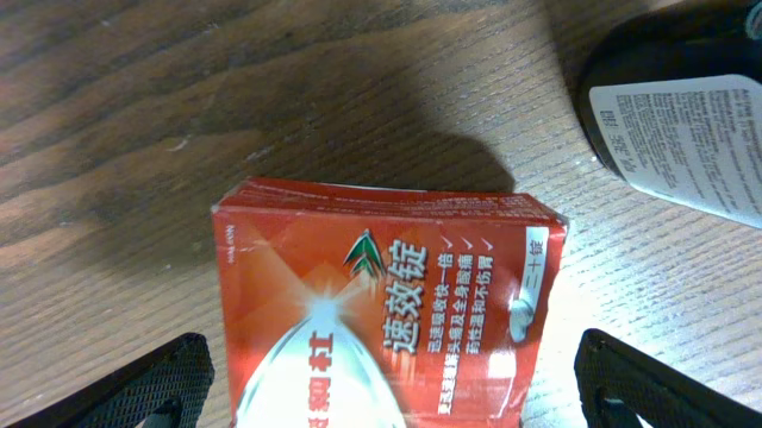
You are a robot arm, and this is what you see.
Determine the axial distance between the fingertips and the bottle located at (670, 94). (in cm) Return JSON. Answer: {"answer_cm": 1.2}
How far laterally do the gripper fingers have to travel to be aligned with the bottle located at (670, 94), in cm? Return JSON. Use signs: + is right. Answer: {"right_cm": 6.1}
